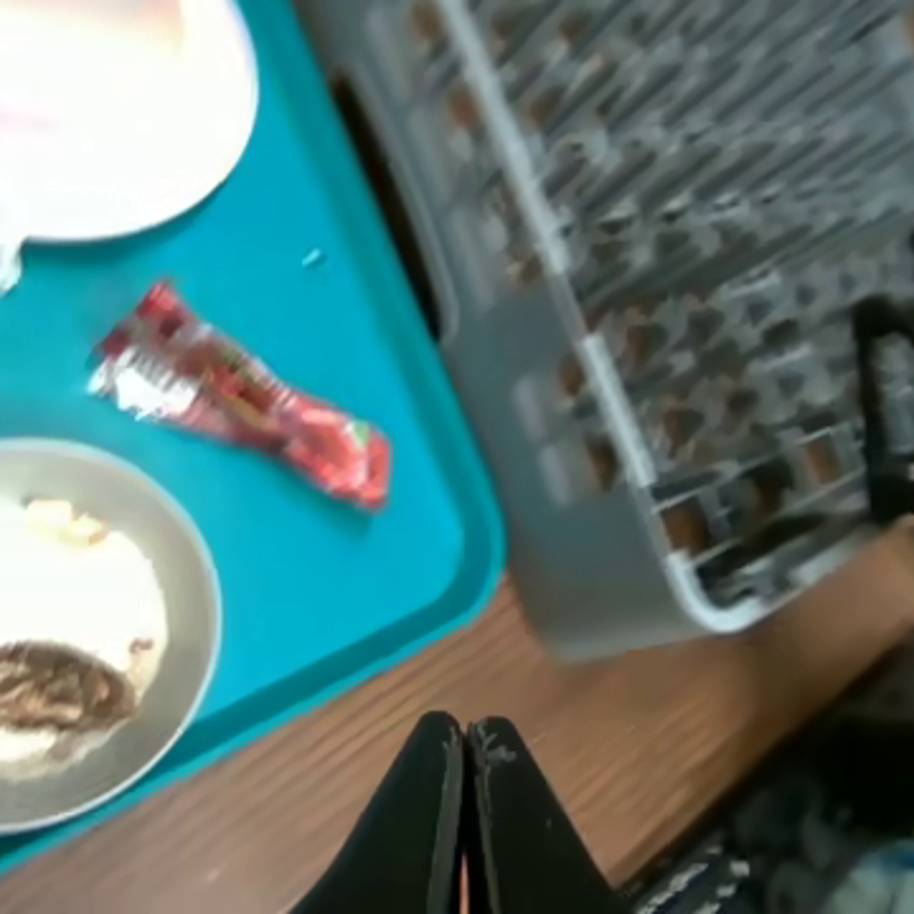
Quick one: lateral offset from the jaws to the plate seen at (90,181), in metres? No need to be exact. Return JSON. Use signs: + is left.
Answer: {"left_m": 0.15}
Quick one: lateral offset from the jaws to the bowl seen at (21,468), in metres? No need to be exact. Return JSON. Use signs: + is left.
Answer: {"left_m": 0.15}
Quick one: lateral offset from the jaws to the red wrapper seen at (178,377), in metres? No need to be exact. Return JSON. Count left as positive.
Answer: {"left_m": 0.12}
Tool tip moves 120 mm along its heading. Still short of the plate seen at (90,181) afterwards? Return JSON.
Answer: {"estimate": true}
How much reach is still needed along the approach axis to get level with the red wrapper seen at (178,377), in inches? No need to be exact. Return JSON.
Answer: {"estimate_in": 10}
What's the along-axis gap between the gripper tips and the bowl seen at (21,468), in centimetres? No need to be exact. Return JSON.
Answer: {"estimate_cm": 18}
